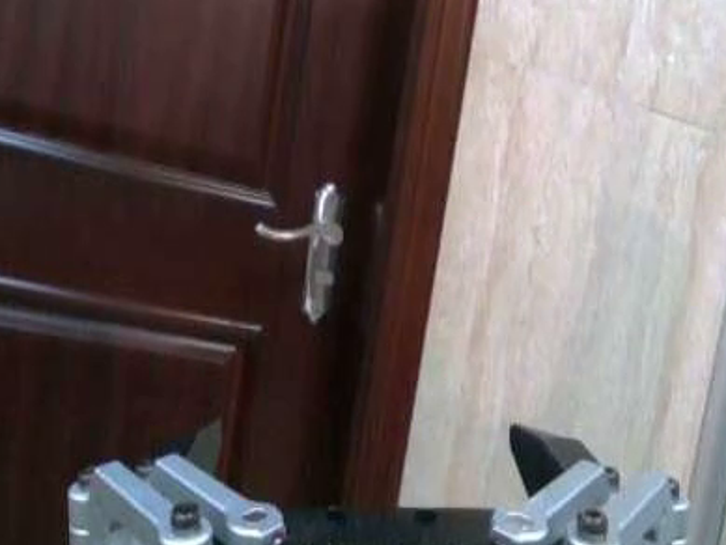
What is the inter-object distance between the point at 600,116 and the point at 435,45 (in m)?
0.264

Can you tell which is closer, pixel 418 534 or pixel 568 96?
pixel 418 534

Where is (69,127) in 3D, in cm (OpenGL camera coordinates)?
(-38.0, 14.2, -77.8)

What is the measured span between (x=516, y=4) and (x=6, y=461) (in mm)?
823

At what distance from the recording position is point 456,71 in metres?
0.780

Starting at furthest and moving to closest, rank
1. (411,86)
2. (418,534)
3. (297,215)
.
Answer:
(297,215) > (411,86) > (418,534)

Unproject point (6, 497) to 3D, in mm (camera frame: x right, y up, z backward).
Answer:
(-480, -227, -819)

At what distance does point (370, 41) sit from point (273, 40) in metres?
0.137

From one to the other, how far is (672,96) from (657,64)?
0.142 ft

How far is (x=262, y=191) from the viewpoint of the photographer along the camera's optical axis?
85.0cm

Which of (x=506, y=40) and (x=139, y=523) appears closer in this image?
(x=139, y=523)

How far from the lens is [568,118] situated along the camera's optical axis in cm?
85.9

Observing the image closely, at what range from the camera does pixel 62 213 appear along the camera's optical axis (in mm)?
786

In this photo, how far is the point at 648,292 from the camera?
3.039 feet

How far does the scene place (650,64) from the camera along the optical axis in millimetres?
884

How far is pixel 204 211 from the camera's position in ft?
2.729

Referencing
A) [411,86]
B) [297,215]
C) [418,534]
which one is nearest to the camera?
[418,534]

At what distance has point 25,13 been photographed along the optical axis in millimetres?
748

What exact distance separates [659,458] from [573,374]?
18.1cm

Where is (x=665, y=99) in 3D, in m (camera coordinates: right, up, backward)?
(0.436, 0.188, -0.896)

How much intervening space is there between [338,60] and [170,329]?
365 mm

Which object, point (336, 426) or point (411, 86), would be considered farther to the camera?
point (336, 426)

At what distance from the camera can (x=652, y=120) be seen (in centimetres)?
89.4
